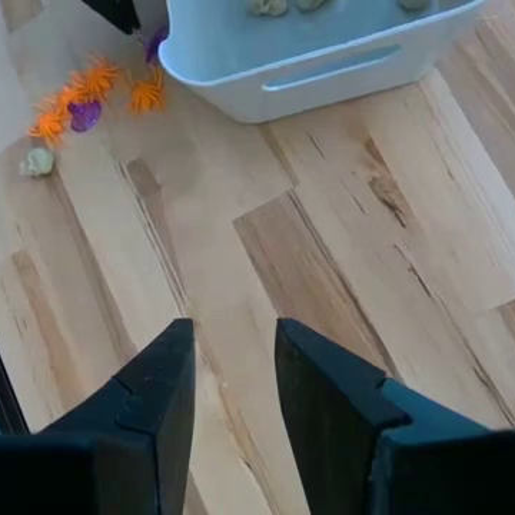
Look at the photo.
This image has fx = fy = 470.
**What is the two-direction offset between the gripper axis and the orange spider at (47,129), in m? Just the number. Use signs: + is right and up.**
(-0.108, 0.028)

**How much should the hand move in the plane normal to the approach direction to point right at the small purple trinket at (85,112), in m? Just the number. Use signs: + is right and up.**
(-0.083, 0.039)

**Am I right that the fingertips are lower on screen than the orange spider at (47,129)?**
yes

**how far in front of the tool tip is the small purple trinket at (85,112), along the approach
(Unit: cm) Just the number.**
21.5

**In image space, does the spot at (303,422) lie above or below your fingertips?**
below

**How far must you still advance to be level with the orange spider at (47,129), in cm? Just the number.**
21.7

